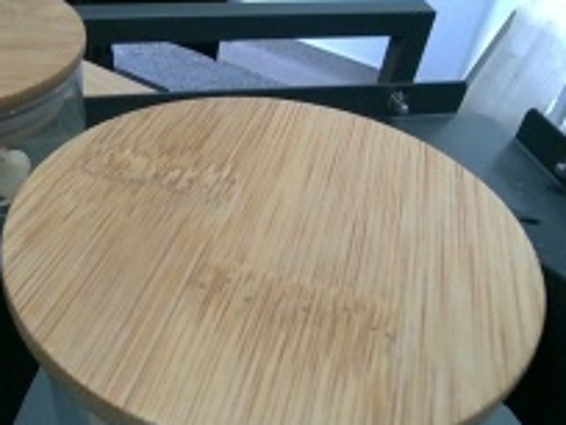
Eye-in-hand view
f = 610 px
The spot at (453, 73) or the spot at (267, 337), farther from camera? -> The spot at (453, 73) lies farther out.
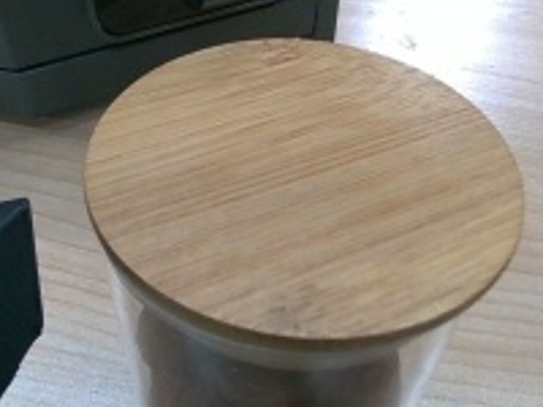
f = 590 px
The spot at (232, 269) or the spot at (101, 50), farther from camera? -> The spot at (101, 50) lies farther out.
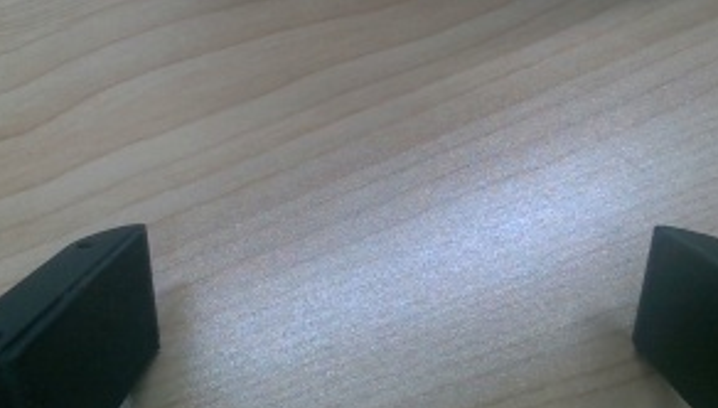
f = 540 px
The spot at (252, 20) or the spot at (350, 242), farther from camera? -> The spot at (252, 20) lies farther out.
